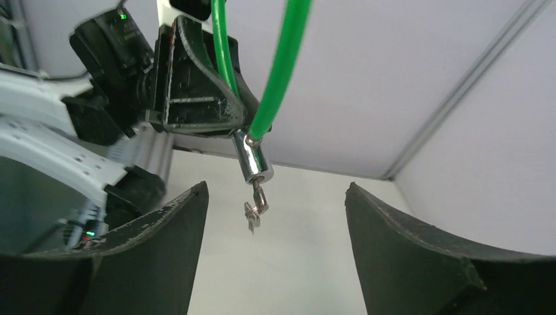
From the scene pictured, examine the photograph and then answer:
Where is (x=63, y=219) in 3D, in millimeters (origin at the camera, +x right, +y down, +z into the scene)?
(-387, 110, 498)

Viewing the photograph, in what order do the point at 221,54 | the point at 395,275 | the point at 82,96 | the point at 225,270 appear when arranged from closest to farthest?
the point at 395,275 < the point at 221,54 < the point at 82,96 < the point at 225,270

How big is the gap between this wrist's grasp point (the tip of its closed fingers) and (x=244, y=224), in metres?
0.505

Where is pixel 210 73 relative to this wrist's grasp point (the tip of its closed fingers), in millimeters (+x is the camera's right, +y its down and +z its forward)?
(-54, -84, 76)

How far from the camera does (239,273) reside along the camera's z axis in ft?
1.790

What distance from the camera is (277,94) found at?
0.504ft

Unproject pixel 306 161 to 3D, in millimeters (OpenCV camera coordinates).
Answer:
(83, 11, 906)

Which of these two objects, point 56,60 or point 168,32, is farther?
point 56,60

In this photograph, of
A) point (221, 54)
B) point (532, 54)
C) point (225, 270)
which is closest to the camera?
point (221, 54)

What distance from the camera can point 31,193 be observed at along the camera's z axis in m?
0.516

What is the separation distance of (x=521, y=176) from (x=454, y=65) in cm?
31.1

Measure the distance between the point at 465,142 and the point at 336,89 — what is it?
37.7cm

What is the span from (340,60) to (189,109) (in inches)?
21.11

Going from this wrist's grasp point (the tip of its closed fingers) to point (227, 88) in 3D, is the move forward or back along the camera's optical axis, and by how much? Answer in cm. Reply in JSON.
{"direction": "forward", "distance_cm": 6.8}

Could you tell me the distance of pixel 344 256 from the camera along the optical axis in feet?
2.165

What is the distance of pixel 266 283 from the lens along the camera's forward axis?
1.808ft

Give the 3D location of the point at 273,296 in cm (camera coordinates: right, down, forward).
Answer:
(-1.3, 26.4, 53.7)

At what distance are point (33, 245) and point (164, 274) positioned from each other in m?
0.527

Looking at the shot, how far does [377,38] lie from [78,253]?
71.7 centimetres

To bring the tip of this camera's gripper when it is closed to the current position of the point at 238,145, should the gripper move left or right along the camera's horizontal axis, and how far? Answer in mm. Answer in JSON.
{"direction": "left", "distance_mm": 29}

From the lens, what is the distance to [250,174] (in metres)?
0.197

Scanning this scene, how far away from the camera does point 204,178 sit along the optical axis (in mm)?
688

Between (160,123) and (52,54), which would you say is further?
(52,54)

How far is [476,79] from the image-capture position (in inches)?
29.14

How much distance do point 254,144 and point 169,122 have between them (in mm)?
88

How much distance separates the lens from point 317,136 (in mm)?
843
